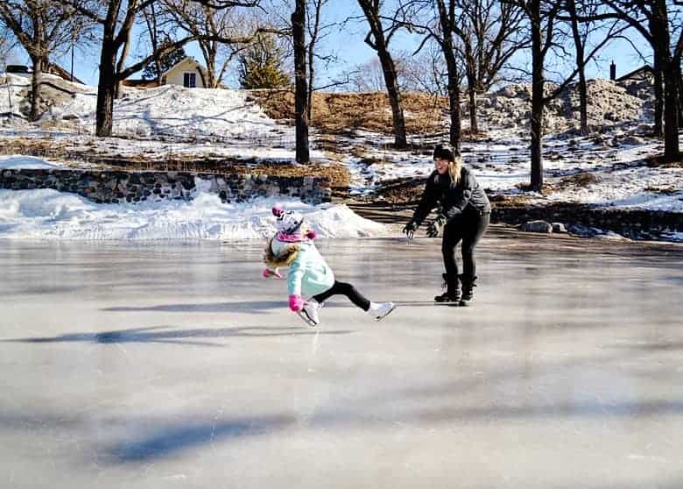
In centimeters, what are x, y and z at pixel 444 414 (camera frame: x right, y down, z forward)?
(48, 79, 322)

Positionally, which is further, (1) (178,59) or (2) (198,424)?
(1) (178,59)

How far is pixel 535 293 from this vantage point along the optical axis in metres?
6.99

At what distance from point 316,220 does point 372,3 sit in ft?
60.7

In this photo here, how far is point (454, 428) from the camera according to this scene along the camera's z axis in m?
3.04

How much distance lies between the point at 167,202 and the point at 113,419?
13.1 metres

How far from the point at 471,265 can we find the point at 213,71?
152ft

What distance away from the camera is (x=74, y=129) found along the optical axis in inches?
1099

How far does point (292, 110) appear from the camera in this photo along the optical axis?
111 ft

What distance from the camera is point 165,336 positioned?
4832 millimetres

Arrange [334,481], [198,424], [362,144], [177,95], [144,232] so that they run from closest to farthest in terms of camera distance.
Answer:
[334,481], [198,424], [144,232], [362,144], [177,95]

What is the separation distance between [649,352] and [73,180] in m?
13.8

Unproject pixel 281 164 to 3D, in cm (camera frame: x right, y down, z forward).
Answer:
(-194, -259, 2252)

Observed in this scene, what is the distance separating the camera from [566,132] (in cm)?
3034

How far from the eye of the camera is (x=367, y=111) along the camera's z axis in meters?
35.2

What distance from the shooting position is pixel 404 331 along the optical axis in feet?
16.7

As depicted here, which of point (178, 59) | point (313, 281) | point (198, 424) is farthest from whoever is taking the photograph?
point (178, 59)

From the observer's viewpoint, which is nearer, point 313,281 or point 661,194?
point 313,281

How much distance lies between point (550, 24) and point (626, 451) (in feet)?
64.8

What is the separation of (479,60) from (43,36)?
21.7 metres

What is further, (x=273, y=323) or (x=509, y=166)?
(x=509, y=166)

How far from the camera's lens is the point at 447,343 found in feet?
15.5

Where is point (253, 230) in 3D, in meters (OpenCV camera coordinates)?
(-1.76, -0.27, 13.90)
